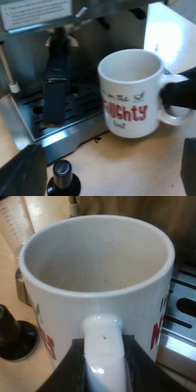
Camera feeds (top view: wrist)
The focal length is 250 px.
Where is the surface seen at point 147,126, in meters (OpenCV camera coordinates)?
(0.065, 0.037, 0.320)

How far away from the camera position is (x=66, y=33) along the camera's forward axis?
31.2 cm

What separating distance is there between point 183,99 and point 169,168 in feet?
0.578

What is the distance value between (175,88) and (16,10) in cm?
18.4

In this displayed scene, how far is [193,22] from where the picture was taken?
1501 millimetres

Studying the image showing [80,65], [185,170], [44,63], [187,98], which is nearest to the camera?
[185,170]

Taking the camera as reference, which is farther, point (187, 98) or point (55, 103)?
point (187, 98)

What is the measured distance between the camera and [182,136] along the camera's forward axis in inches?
17.88

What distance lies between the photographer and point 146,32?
2.315 ft

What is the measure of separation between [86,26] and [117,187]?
265mm

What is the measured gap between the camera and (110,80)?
28.5 centimetres

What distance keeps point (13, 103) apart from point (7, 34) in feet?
0.623

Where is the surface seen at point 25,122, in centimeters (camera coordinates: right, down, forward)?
(-11.1, 3.8, 38.8)

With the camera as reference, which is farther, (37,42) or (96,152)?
(96,152)

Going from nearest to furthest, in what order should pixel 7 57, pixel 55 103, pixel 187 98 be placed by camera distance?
pixel 55 103
pixel 187 98
pixel 7 57

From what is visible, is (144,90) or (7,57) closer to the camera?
(144,90)

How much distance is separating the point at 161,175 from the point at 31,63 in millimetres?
275

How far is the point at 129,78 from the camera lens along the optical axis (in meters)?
0.352

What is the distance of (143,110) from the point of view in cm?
29.9

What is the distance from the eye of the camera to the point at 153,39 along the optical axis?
68.1cm

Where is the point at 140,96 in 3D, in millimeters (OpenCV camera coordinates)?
(49, -2, 285)

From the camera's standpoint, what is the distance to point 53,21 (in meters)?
0.261

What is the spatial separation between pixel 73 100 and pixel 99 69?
13.4 centimetres
